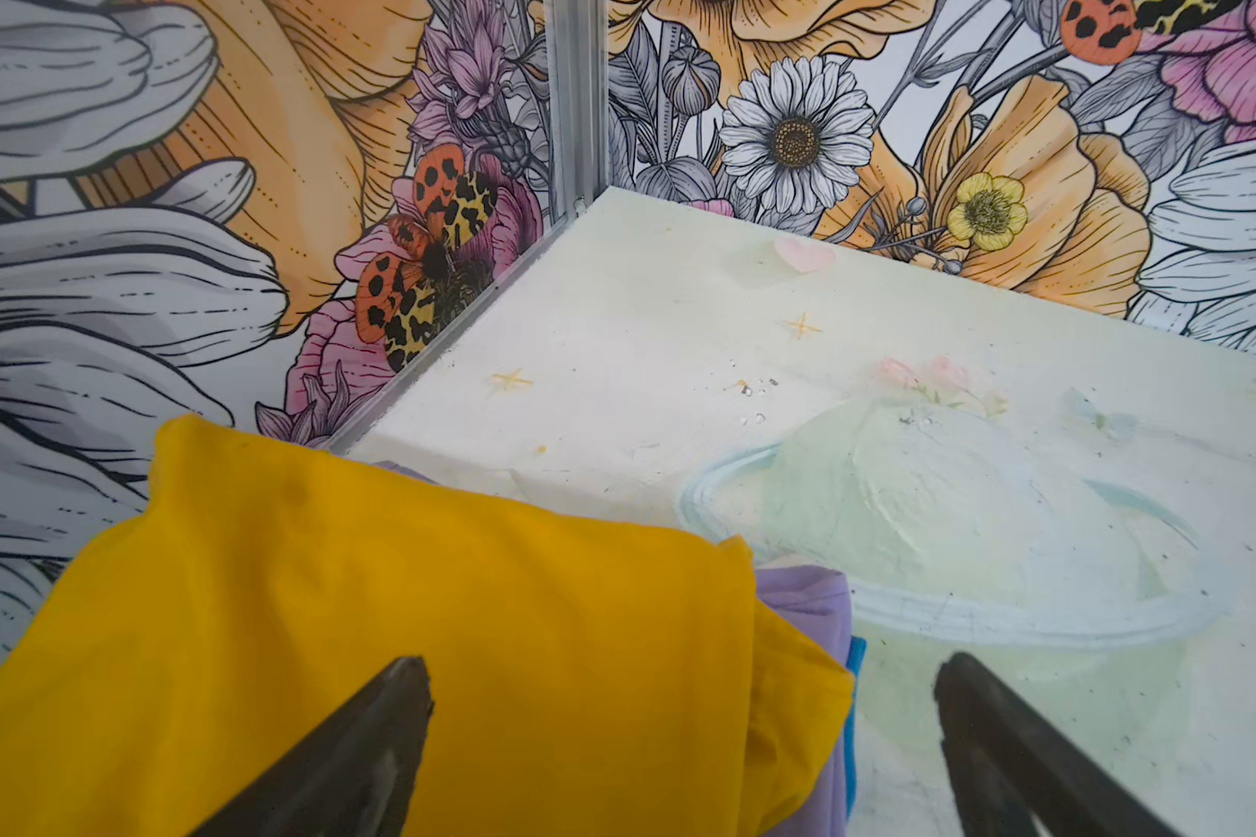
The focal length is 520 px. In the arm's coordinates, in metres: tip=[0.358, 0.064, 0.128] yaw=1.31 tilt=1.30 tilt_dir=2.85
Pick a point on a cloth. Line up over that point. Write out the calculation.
Cloth: pixel (638, 716)
Spot straight below the gripper: (663, 766)
Error right in the picture ~ -0.005 m
Error up in the picture ~ 0.009 m
Picture right, in the arm's axes = (cos(yaw), sin(yaw)) = (cos(1.31), sin(1.31)) = (0.258, 0.966)
Picture up, in the arm's axes = (-sin(yaw), cos(yaw)) = (-0.966, 0.258)
Move = error right * picture right + error up * picture up = -0.005 * (0.258, 0.966) + 0.009 * (-0.966, 0.258) = (-0.010, -0.003) m
New position = tip + move = (0.358, 0.064) + (-0.010, -0.003) = (0.348, 0.061) m
Distance to move = sqrt((-0.010)**2 + (-0.003)**2) = 0.010 m
Lined up already (within 0.02 m)? 0.010 < 0.02, so yes
